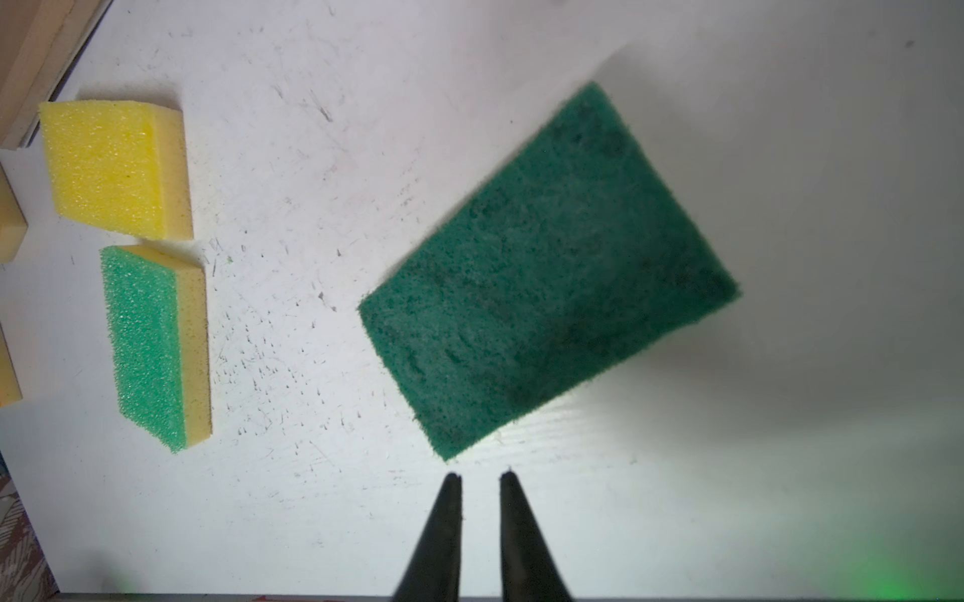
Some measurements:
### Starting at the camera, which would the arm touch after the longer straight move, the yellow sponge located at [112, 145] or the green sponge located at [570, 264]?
the yellow sponge

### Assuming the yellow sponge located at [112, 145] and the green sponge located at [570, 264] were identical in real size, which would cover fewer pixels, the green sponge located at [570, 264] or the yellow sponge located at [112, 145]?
the yellow sponge

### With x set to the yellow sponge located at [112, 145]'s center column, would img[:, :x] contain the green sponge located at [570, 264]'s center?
no

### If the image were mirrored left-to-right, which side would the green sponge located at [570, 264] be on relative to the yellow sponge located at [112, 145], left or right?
left

